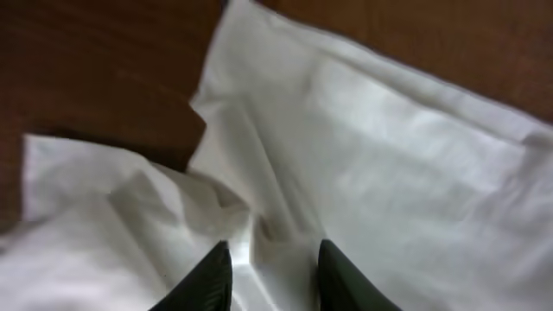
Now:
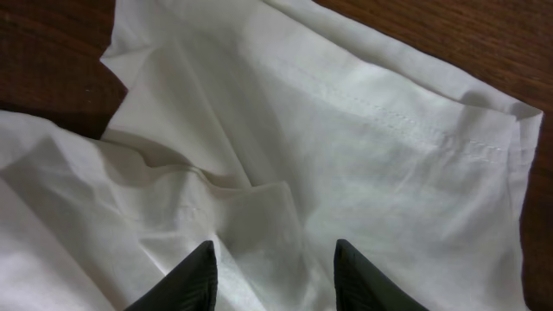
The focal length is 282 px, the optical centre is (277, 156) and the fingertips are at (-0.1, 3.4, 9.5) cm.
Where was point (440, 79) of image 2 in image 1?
[500, 122]
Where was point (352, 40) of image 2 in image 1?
[412, 86]
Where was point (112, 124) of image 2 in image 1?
[192, 162]
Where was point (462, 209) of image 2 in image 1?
[532, 249]
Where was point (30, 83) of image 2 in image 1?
[135, 124]
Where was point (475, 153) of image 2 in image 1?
[543, 194]
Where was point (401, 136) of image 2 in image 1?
[460, 176]
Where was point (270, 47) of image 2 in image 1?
[332, 95]
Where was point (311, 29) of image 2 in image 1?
[374, 79]
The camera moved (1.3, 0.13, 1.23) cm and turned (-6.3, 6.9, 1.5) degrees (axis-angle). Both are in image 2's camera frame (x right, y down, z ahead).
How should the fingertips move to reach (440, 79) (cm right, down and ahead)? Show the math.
Same point in image 1: (500, 122)
Lens distortion: small, but the parallax is too slight for a reliable depth
Depth by eye ≈ 11.7 cm
Right of the camera = (x - centre x) × depth / focal length = (440 - 277) × 11.7 / 282 = 6.8 cm
Down from the camera = (y - centre y) × depth / focal length = (79 - 156) × 11.7 / 282 = -3.2 cm
From the fingertips = (right, down, depth) - fingertips = (6.8, -3.2, 11.7) - (-0.1, 3.4, 9.5) = (6.9, -6.6, 2.2) cm
Between the fingers? no
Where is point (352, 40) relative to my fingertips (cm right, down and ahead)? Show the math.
Same point in image 1: (412, 86)
Lens distortion: small
Corrected for the turn = (412, 86) rotated by (6.3, -6.9, -1.5) degrees = (374, 53)
Parallax in x = 374 - 352 = 22 px
Pixels from centre = 374 - 277 = 97 px
Depth = (focal length × move right - pixels from centre × move ahead) / parallax = (282 × 1.3 - 97 × 1.23) / 22 = (366.6 - 119.31) / 22 = 247.29 / 22 = 11.2 cm
Right of the camera = (x - centre x) × depth / focal length = (352 - 277) × 11.2 / 282 = 3.0 cm
Down from the camera = (y - centre y) × depth / focal length = (40 - 156) × 11.2 / 282 = -4.6 cm
From the fingertips = (right, down, depth) - fingertips = (3.0, -4.6, 11.2) - (-0.1, 3.4, 9.5) = (3.1, -8.0, 1.7) cm
Between the fingers? no
